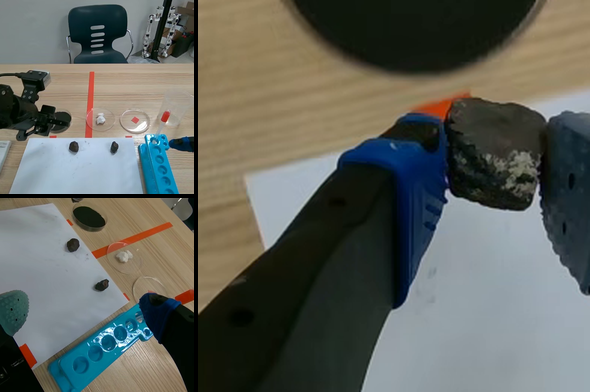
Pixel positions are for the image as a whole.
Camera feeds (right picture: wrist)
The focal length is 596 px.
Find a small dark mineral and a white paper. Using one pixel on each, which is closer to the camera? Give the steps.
Small dark mineral: at (495, 154), depth: about 13.6 cm
White paper: at (560, 376), depth: about 20.1 cm
Comparison: 13.6 < 20.1
Closer: small dark mineral
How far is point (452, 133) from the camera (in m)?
0.141
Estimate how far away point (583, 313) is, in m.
0.199
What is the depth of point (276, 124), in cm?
19.0
